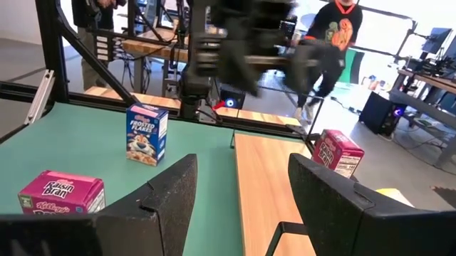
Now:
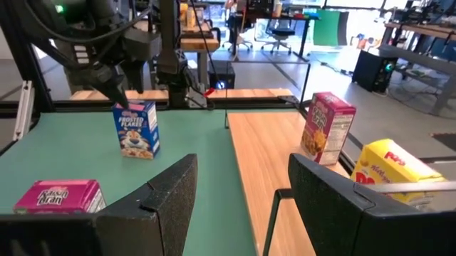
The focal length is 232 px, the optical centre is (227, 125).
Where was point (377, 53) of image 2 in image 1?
[387, 97]
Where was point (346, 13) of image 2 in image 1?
[362, 54]
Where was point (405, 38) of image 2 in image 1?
[416, 87]
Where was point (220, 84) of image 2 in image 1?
[229, 101]
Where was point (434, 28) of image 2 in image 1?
[447, 83]
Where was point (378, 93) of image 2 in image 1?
[384, 136]
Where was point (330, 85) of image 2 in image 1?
[337, 121]
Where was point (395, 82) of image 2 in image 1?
[402, 129]
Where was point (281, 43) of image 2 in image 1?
hidden
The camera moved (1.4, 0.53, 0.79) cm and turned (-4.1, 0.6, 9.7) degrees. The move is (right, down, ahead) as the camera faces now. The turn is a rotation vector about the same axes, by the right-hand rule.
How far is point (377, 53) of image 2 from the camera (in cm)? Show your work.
Same point in image 1: (387, 97)
Lens distortion: small
Corrected for the turn = (387, 97) rotated by (4.1, -0.6, -9.7) degrees = (377, 54)
Parallax in y = 54 - 53 = 1 px, too small to triangulate
Depth by eye ≈ 295.7 cm
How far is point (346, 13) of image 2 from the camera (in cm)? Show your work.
Same point in image 1: (362, 54)
Lens distortion: small
Corrected for the turn = (362, 54) rotated by (4.1, -0.6, -9.7) degrees = (347, 14)
Parallax in x = 347 - 346 = 1 px, too small to triangulate
Depth by eye ≈ 356.6 cm
